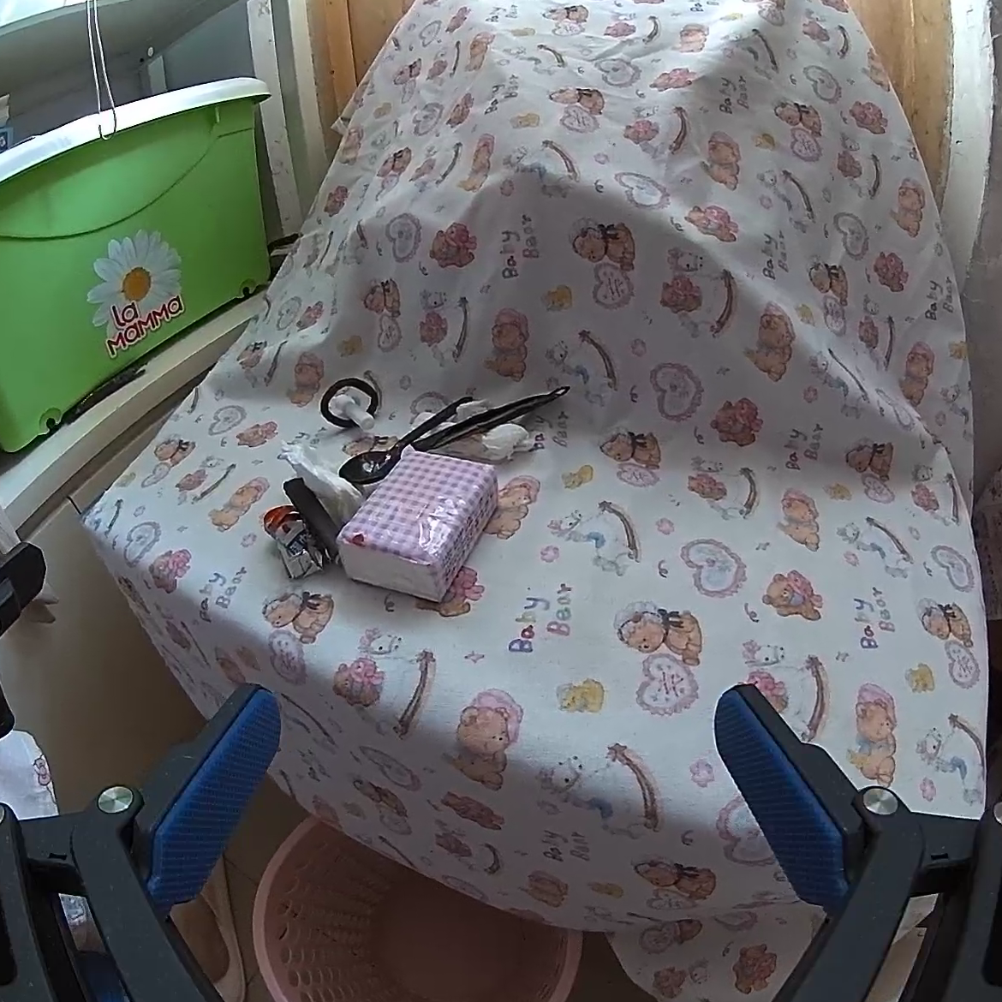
| point-to-point distance the pink perforated waste basket at (392, 969)–the pink checked tissue pack at (415, 528) | 49.4 cm |
| the pink checked tissue pack real width | 5.5 cm |
| less depth (the bear-print cloth at (639, 185) vs the pink perforated waste basket) | the bear-print cloth |
| camera-to-pink checked tissue pack distance | 22.9 cm |
